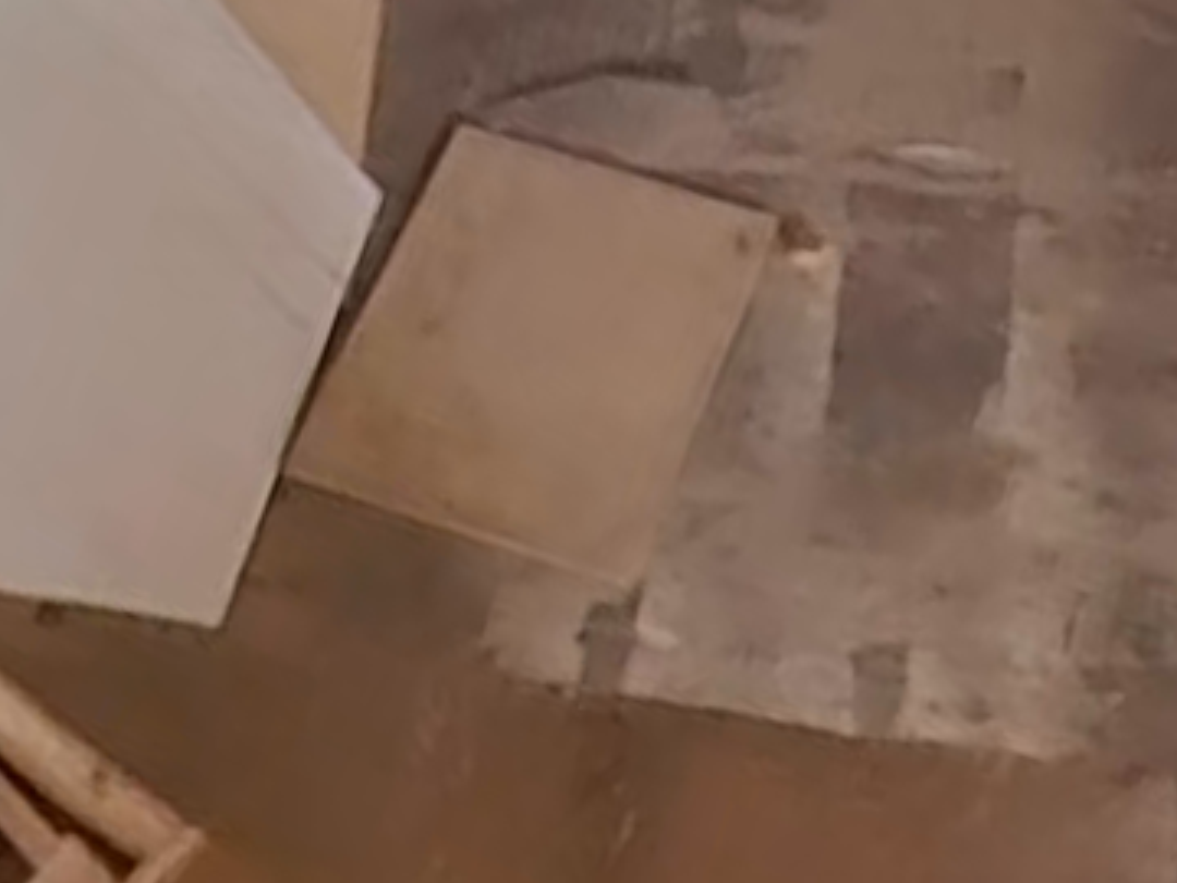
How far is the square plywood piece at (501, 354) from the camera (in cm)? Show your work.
Opposite edges: (612, 165), (462, 536)
Actual size: about 28.6 cm
Size in the image = sqrt((612 - 462)^2 + (536 - 165)^2) = 400 px
Focal length: about 2130 px
Distance = focal length * actual size / size in the image = 2130 * 28.6 / 400 = 152.3 cm
